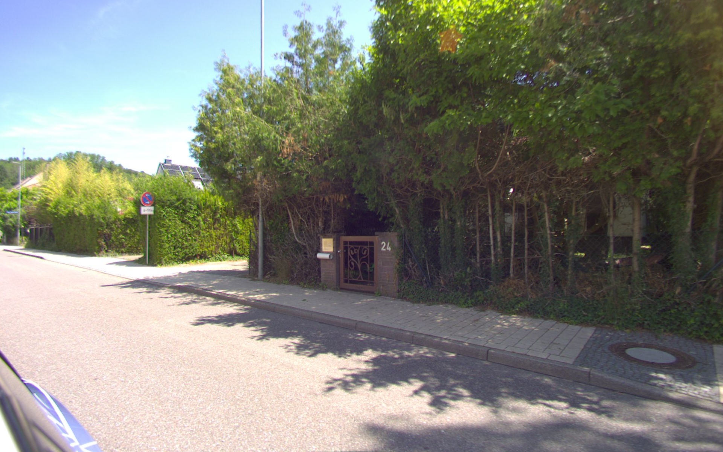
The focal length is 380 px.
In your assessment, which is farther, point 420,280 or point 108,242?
point 108,242

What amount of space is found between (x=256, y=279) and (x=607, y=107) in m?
8.80

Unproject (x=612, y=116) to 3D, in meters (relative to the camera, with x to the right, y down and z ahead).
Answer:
(3.10, -1.28, 4.56)

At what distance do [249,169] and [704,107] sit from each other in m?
9.27

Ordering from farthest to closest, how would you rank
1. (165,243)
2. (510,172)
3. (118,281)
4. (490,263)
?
(165,243) > (118,281) > (490,263) > (510,172)

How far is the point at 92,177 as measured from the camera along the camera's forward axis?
28023 millimetres

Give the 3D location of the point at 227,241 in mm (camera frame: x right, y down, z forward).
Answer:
(-5837, 748, 17107)

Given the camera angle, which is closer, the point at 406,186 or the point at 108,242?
the point at 406,186

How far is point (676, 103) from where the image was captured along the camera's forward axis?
13.8ft

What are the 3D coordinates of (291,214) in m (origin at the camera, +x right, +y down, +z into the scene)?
(-1.90, -0.28, 11.05)

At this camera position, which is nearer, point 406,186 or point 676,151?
point 676,151

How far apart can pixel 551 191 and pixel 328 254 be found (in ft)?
15.7

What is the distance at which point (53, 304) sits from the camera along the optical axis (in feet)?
25.5

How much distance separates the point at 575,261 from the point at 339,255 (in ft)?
15.3

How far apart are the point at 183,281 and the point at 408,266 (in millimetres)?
6876

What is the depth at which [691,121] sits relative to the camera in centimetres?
428

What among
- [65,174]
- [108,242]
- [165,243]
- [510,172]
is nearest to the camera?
[510,172]

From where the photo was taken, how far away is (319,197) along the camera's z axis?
922 cm

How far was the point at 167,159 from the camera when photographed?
3871cm

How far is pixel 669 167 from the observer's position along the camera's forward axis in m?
4.26

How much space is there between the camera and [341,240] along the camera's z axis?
337 inches

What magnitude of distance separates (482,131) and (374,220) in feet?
24.1

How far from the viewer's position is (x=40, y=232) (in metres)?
30.4
